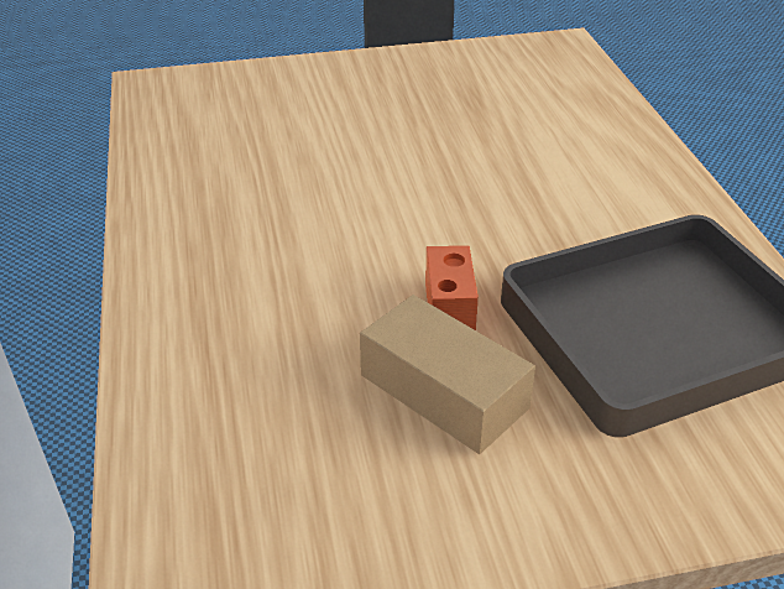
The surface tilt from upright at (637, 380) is 90 deg.
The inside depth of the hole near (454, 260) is 0.5 cm.
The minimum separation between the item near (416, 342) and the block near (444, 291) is 1.0 cm.
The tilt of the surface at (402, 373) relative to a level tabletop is 90 deg.
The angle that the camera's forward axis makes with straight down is 50 deg.
